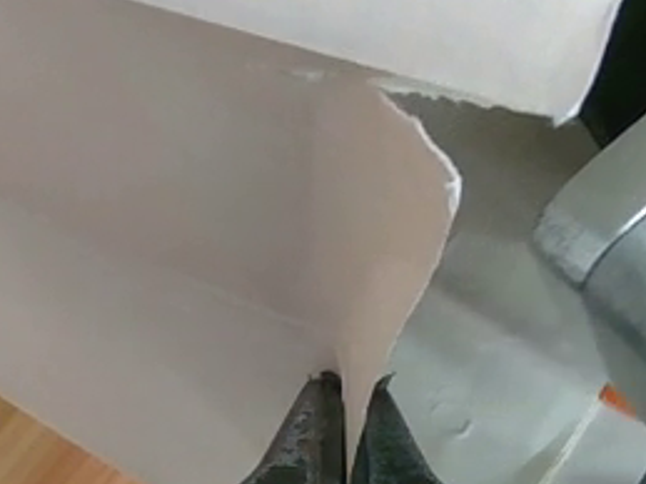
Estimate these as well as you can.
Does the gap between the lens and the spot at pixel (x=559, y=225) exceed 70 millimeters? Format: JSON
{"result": true}
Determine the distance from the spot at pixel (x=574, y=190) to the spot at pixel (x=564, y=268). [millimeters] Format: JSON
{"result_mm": 9}
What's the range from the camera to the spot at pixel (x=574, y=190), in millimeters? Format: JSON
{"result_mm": 118}
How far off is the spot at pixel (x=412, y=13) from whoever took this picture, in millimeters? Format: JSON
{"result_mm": 87}
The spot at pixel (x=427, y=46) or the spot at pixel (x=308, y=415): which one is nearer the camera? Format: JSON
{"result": "spot at pixel (x=427, y=46)"}
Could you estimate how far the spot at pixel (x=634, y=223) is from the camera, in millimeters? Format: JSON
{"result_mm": 114}
